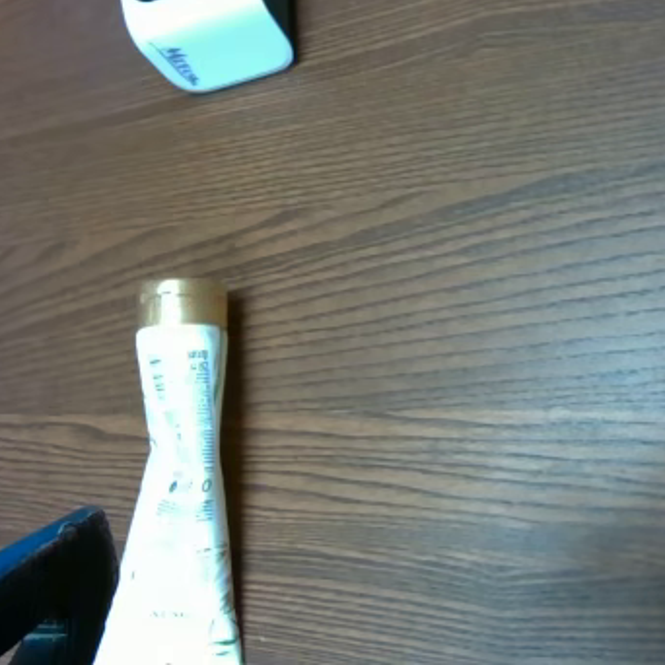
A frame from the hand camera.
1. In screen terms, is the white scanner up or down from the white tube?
Up.
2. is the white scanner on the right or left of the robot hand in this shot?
Left.
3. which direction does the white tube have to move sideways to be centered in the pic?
Right.
